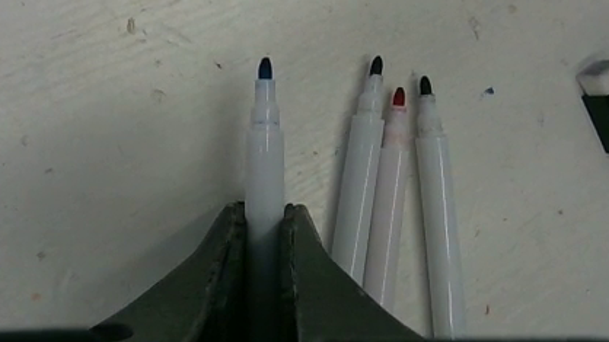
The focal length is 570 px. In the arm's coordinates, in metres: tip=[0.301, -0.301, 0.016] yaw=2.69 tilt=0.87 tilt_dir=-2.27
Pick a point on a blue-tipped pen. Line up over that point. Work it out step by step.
Blue-tipped pen: pixel (264, 131)
Going straight down, the gripper lands at: (270, 210)
Gap right in the image ~ -0.006 m
Gap up in the image ~ 0.022 m
Image right, in the arm's axes = (cos(yaw), sin(yaw)) = (cos(2.69), sin(2.69)) = (-0.900, 0.436)
Image up, in the arm's axes = (-sin(yaw), cos(yaw)) = (-0.436, -0.900)
Move = gap right * image right + gap up * image up = -0.006 * (-0.900, 0.436) + 0.022 * (-0.436, -0.900) = (-0.004, -0.022) m
Goal = tip + move = (0.301, -0.301) + (-0.004, -0.022) = (0.297, -0.323) m
Length of the move = sqrt((-0.004)**2 + (-0.022)**2) = 0.022 m
Lined up before the move (within 0.02 m)? 0.022 >= 0.02, so no
